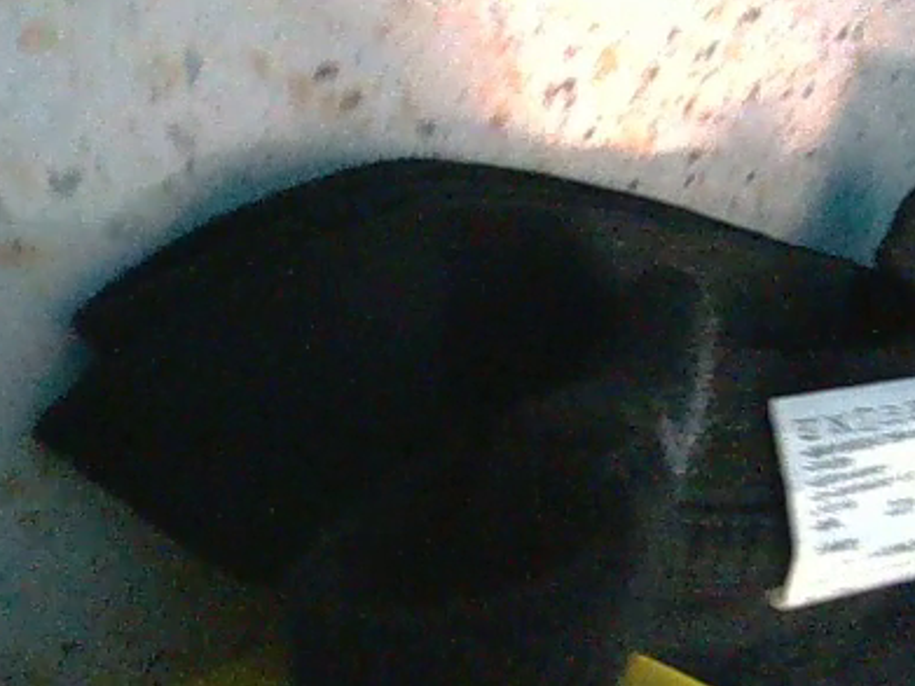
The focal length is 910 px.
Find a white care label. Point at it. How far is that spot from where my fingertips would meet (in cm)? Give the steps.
Where the fingertips would meet: at (445, 654), depth ≈ 9.3 cm
White care label: at (860, 488), depth ≈ 11.6 cm
Forward = object depth − fingertip depth = 11.6 − 9.3 = 2.3 cm
Right of the fingertips ≈ 5.3 cm
Down from the fingertips ≈ -1.3 cm
Distance = √(forward² + right² + down²) = √(2.3² + 5.3² + (-1.3)²) = 5.9 cm
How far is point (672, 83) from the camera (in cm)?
12.1
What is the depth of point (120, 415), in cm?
7.1
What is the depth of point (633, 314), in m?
0.08
